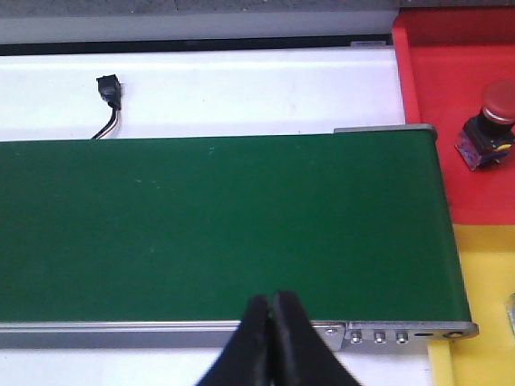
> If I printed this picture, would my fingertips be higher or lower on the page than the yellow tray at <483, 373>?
Higher.
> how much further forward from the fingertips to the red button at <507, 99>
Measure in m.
0.254 meters.
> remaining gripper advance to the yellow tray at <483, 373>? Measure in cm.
16.2 centimeters.
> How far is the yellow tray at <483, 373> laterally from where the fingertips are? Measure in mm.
148 millimeters to the right.
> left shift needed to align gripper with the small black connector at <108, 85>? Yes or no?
Yes.
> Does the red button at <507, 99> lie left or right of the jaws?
Right.
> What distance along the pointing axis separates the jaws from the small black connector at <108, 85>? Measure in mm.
383 millimeters.
